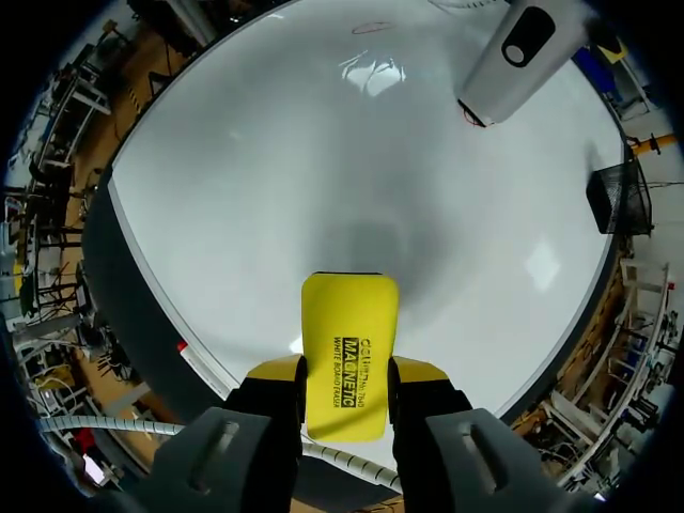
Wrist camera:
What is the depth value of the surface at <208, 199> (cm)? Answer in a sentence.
Its depth is about 16.5cm.
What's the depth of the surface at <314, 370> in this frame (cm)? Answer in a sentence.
The depth is 10.8cm.
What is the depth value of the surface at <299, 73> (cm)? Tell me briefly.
15.7cm.
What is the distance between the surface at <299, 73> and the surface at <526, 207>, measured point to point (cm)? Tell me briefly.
approx 25.2cm
